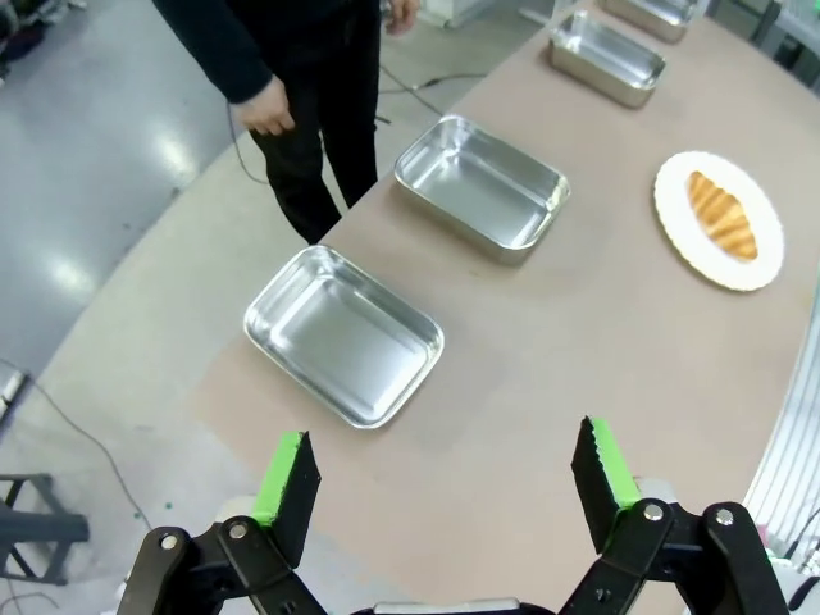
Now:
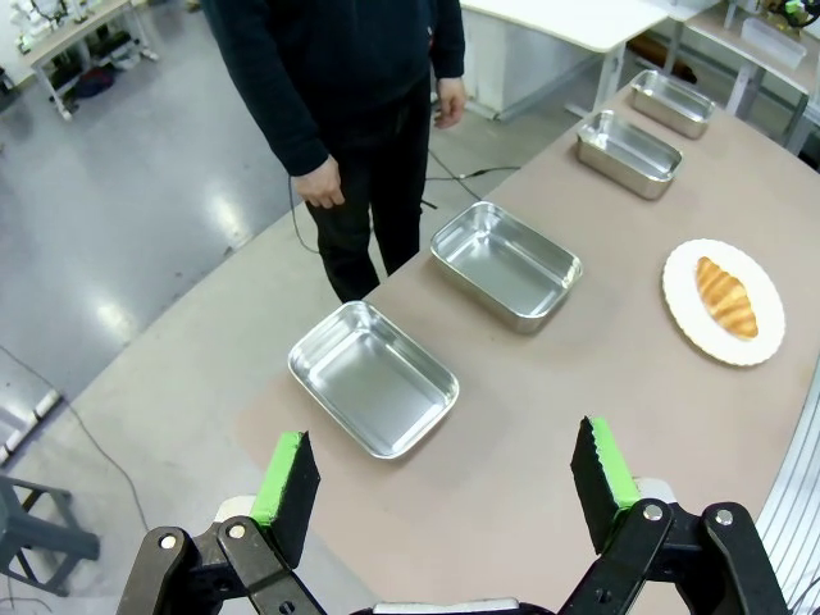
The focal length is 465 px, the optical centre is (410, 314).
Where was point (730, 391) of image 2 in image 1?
[733, 318]
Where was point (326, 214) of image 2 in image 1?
[273, 142]
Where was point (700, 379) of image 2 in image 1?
[701, 306]
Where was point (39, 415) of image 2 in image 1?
[7, 400]
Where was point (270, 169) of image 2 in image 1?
[212, 101]
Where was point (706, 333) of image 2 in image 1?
[704, 256]
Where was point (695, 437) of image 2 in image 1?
[700, 371]
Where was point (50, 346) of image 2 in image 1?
[8, 324]
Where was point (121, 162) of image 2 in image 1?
[56, 118]
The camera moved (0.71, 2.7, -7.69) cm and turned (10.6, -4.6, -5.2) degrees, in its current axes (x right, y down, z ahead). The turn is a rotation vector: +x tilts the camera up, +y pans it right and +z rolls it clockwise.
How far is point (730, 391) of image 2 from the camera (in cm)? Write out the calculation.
Same point in image 1: (733, 318)
Lens distortion: too large to triangulate
Depth by eye ≈ 52.2 cm
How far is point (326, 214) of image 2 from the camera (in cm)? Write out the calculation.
Same point in image 1: (273, 142)
Lens distortion: too large to triangulate
Depth by eye ≈ 108.0 cm
